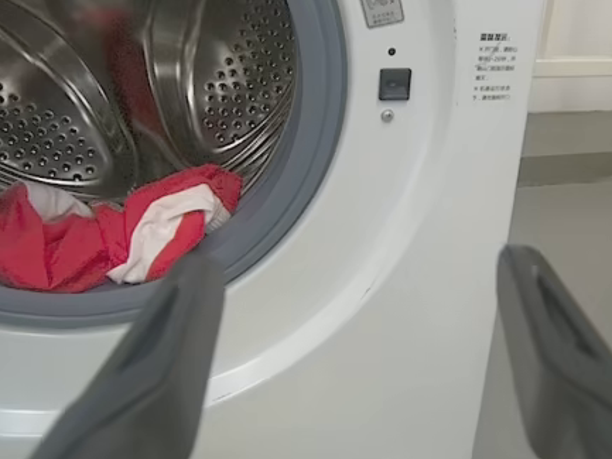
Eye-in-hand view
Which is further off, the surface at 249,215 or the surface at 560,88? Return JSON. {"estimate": "surface at 560,88"}
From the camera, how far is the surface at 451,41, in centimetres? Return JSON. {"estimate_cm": 41.4}
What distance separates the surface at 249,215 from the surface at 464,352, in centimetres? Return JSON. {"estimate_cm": 20.3}
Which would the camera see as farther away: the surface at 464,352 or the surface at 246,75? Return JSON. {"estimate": "surface at 246,75"}
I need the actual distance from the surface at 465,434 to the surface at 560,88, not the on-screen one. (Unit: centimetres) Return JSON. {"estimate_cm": 124.2}
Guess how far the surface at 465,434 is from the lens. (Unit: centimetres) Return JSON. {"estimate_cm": 57.8}
